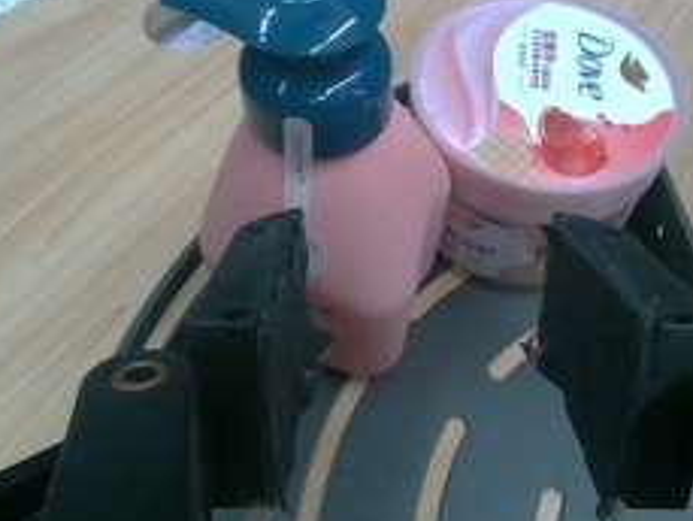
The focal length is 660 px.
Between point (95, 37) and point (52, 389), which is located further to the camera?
point (95, 37)

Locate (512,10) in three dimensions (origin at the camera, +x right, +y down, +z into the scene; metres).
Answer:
(0.064, -0.096, 0.248)

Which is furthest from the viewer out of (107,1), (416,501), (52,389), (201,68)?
(107,1)

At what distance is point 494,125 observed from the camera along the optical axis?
0.722 feet

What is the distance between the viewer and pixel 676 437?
0.255 ft

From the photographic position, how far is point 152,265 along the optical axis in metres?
0.281

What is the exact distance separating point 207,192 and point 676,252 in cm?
19.8

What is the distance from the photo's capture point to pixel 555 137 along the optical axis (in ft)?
0.711

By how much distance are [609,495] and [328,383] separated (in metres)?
0.174

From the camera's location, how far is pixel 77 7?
0.366 meters

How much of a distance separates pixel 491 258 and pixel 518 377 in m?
0.046

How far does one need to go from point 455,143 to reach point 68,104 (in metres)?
0.211

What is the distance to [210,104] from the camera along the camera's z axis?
326 mm

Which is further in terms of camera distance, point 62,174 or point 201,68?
point 201,68

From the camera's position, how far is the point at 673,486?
0.263 feet

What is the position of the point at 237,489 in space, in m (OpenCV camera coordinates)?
(-0.013, 0.027, 0.078)

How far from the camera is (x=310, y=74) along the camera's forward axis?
0.489ft
